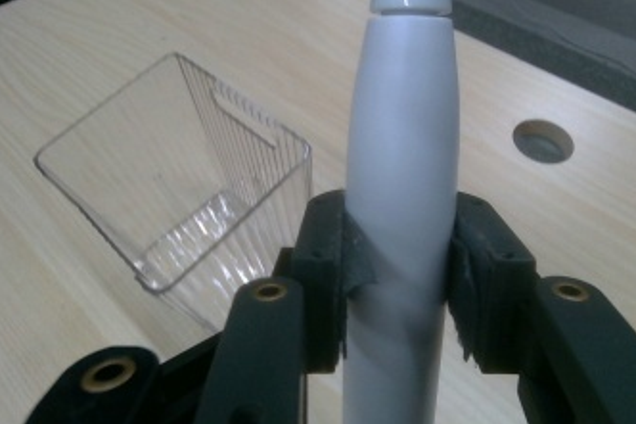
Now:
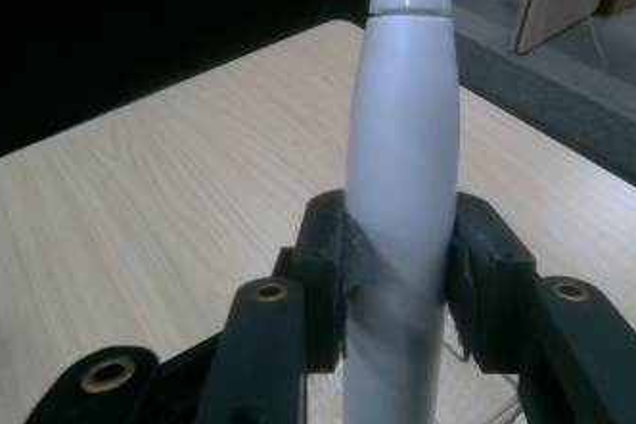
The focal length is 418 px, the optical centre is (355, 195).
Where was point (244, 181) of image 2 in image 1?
[108, 76]
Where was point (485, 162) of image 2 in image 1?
[351, 36]
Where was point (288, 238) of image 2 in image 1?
[155, 121]
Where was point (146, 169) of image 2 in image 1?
out of view
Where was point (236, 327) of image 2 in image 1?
on the gripper
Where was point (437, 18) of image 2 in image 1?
moved
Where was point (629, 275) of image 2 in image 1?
[476, 114]
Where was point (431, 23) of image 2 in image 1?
moved
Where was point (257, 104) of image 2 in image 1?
[121, 6]
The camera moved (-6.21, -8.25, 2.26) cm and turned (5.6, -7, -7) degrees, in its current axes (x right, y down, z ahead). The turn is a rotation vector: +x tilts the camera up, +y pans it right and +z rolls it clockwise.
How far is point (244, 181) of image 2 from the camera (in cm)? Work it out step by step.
Same point in image 1: (108, 76)
Lens distortion: small
With the camera's turn undone = (108, 76) rotated by (-5.6, 7, 7) degrees = (190, 101)
Disparity in y = 101 - 181 = -80 px
Pixels from centre = 101 - 195 = -94 px
Depth = (focal length * move down - pixels from centre * move ahead) / disparity = (418 * (-8.25) - (-94) * 2.26) / (-80) = (-3448.5 - (-212.44)) / (-80) = -3236.06 / (-80) = 40.5 cm
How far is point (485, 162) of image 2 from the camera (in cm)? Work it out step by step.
Same point in image 1: (351, 36)
Lens distortion: small
With the camera's turn undone = (351, 36) rotated by (-5.6, 7, 7) degrees = (418, 84)
Disparity in y = 84 - 162 = -78 px
Pixels from centre = 84 - 195 = -111 px
Depth = (focal length * move down - pixels from centre * move ahead) / disparity = (418 * (-8.25) - (-111) * 2.26) / (-78) = (-3448.5 - (-250.86)) / (-78) = -3197.64 / (-78) = 41.0 cm
